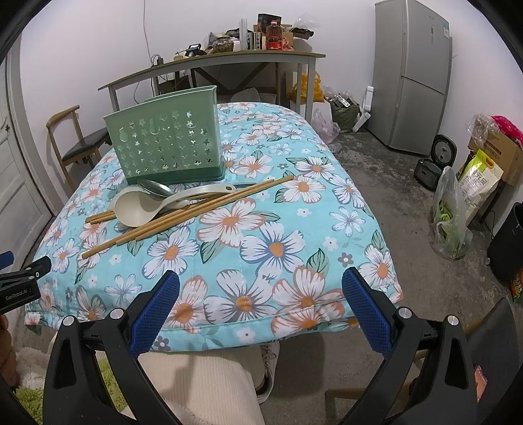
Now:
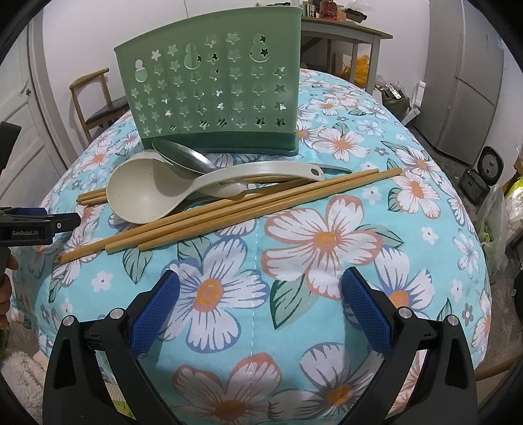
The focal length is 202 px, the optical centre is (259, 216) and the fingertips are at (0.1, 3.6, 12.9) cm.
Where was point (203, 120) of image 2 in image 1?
[165, 164]
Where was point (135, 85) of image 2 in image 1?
[120, 143]
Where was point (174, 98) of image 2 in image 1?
[146, 152]
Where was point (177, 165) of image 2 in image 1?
[152, 193]
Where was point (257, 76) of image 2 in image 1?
[191, 136]
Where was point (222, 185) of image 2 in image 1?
[177, 202]
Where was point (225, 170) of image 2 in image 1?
[178, 194]
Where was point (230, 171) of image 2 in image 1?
[181, 194]
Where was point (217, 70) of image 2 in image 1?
[169, 134]
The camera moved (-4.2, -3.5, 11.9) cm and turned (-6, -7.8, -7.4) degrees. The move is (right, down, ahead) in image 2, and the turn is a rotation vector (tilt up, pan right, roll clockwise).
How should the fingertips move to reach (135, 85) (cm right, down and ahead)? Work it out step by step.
Match in image 1: (120, 143)
Lens distortion: too large to triangulate
Depth ≈ 14.7 cm
Right of the camera ≈ -12.9 cm
Down from the camera ≈ -13.6 cm
From the fingertips = (right, down, depth) - fingertips = (-12.9, -13.6, 14.7) - (0.1, 3.6, 12.9) = (-13.0, -17.2, 1.8) cm
Would closing now pinch that exact spot? no
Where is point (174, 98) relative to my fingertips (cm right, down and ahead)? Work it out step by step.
Match in image 1: (146, 152)
Lens distortion: too large to triangulate
Depth ≈ 16.0 cm
Right of the camera ≈ -8.3 cm
Down from the camera ≈ -11.5 cm
From the fingertips = (right, down, depth) - fingertips = (-8.3, -11.5, 16.0) - (0.1, 3.6, 12.9) = (-8.4, -15.1, 3.1) cm
Would closing now pinch that exact spot? no
